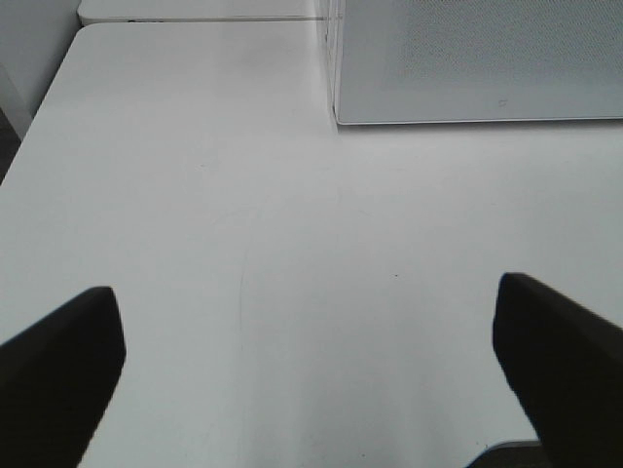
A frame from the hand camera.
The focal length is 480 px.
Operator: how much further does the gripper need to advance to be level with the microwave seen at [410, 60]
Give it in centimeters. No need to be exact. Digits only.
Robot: 38
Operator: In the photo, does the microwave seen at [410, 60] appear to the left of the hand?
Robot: No.
